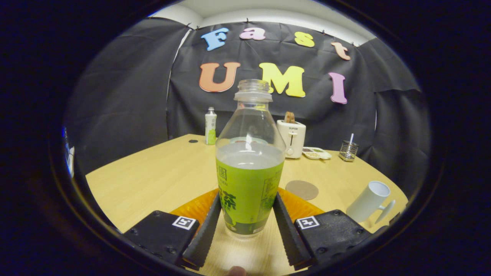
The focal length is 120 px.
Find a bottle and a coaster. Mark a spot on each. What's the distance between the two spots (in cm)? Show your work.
Bottle: pixel (249, 146), depth ≈ 9.3 cm
Coaster: pixel (300, 188), depth ≈ 29.1 cm
Difference in the image plane ≈ 20.2 cm
Depth difference = 29.1 - 9.3 = 19.8 cm
Straight-line distance = sqrt(difference in the image plane^2 + depth difference^2) = sqrt(20.2^2 + 19.8^2) = 28.3 cm
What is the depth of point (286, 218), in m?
0.077
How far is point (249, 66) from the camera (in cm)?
72.1
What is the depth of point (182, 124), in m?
0.812
